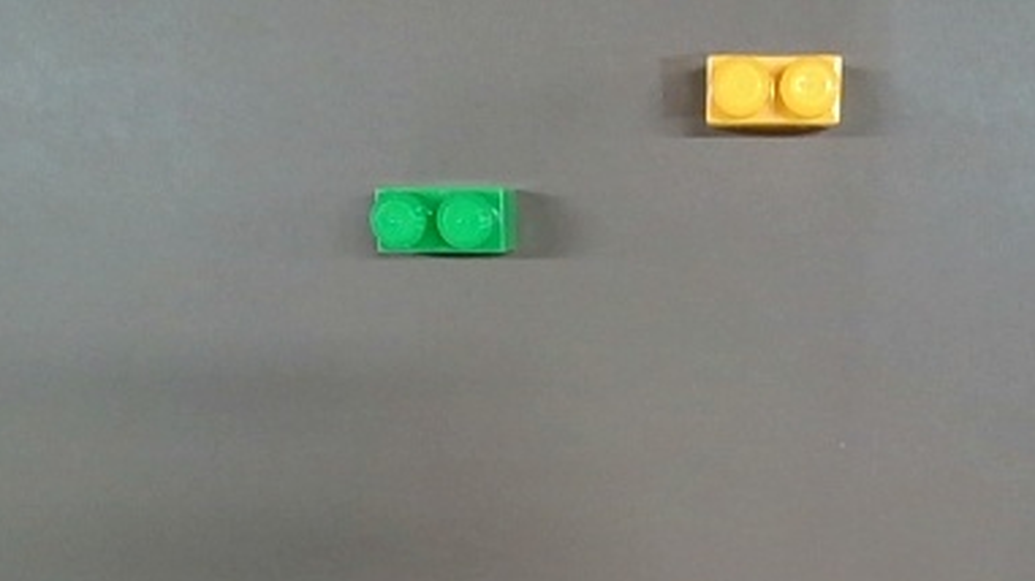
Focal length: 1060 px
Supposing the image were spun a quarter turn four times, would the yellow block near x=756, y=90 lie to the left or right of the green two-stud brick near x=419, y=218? Right
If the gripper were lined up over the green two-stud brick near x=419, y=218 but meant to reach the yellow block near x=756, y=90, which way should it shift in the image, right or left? Right
